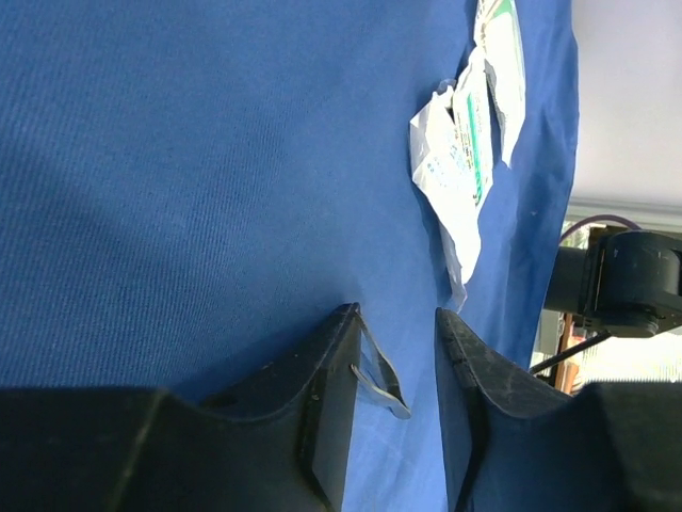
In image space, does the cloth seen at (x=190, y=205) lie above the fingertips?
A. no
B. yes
B
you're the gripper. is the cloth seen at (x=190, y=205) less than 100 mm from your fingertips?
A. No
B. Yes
B
